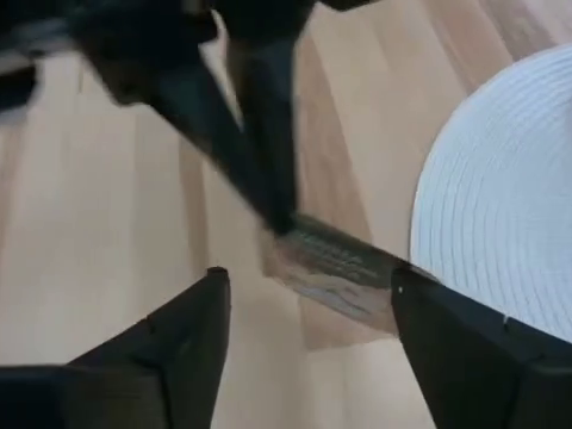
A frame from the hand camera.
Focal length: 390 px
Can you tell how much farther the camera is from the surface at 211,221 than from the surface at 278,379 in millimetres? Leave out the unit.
40

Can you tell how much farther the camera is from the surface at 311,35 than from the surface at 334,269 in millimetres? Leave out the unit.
161

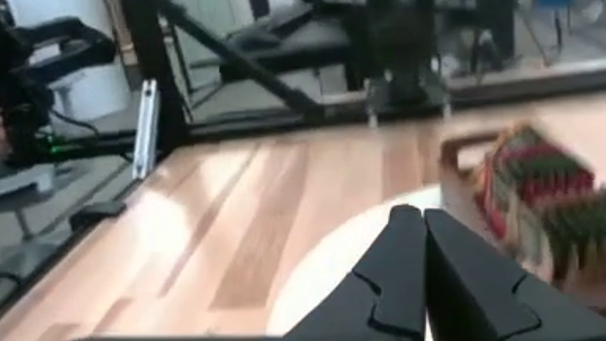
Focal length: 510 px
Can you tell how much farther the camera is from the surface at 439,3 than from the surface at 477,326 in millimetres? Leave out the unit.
489

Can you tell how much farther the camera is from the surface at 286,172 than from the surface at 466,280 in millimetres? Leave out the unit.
556

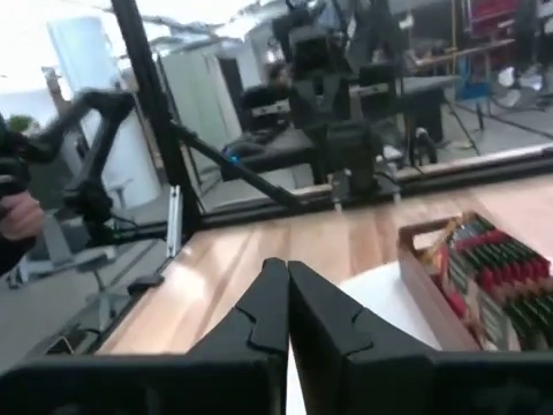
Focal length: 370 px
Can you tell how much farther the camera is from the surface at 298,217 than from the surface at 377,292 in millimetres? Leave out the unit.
286

